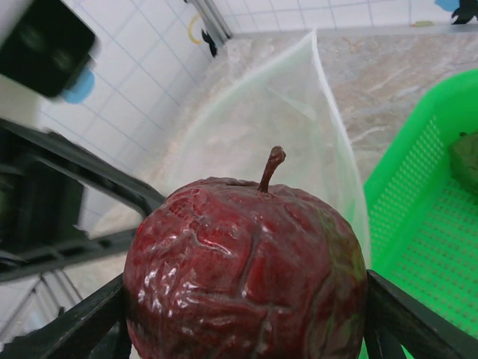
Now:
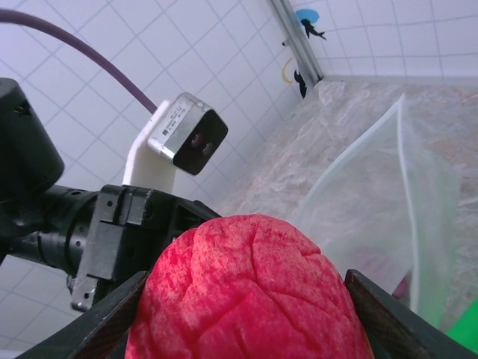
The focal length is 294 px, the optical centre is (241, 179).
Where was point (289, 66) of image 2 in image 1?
[195, 26]
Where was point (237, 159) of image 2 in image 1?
[153, 128]
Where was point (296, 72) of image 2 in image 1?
[204, 32]
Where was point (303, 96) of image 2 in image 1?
[214, 57]
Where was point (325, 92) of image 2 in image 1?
[233, 50]
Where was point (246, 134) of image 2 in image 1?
[158, 100]
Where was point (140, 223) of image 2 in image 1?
moved
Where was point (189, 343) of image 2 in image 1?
moved
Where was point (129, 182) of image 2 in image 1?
moved
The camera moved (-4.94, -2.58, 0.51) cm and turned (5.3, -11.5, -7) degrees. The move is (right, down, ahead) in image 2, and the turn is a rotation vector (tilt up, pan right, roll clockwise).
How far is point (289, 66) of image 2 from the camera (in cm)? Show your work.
Same point in image 1: (195, 26)
Lens distortion: small
With the camera's turn undone = (195, 26) rotated by (-5.3, 11.5, 7) degrees = (271, 59)
Parallax in x = 271 - 289 = -18 px
Pixels from centre = 271 - 241 = 30 px
Depth = (focal length * move right - pixels from centre * move ahead) / parallax = (294 * (-4.94) - 30 * 0.51) / (-18) = (-1452.36 - 15.3) / (-18) = -1467.66 / (-18) = 81.5 cm
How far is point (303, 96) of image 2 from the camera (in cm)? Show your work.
Same point in image 1: (214, 57)
Lens distortion: small
With the camera's turn undone = (214, 57) rotated by (-5.3, 11.5, 7) degrees = (286, 88)
Parallax in x = 286 - 303 = -17 px
Pixels from centre = 286 - 241 = 45 px
Depth = (focal length * move right - pixels from centre * move ahead) / parallax = (294 * (-4.94) - 45 * 0.51) / (-17) = (-1452.36 - 22.95) / (-17) = -1475.31 / (-17) = 86.8 cm
